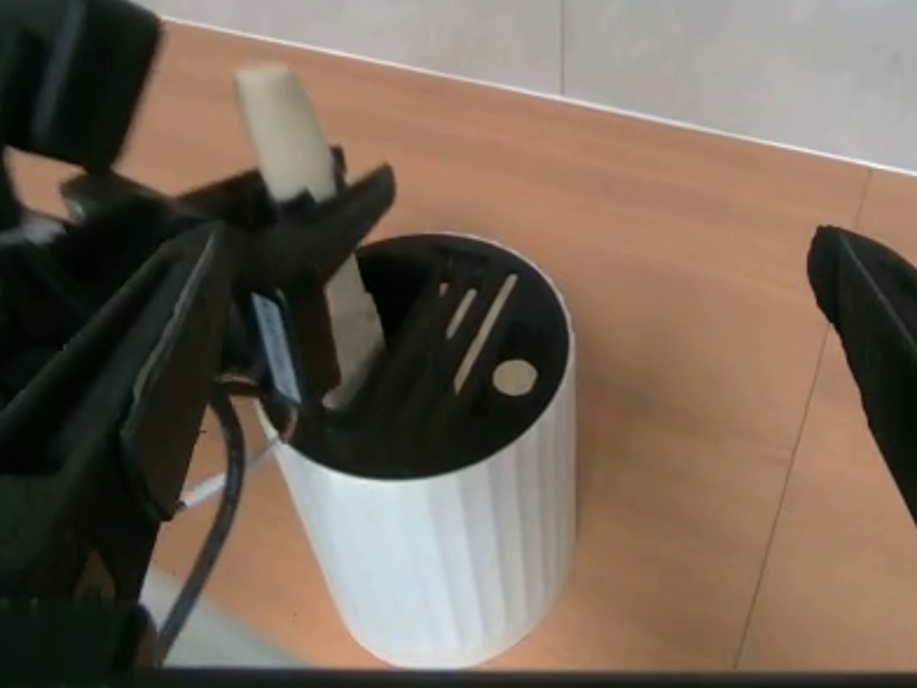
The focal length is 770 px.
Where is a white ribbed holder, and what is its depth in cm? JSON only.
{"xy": [440, 548], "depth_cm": 33.8}
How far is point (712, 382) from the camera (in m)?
0.545
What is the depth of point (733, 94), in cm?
71.9
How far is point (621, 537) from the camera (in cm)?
47.0
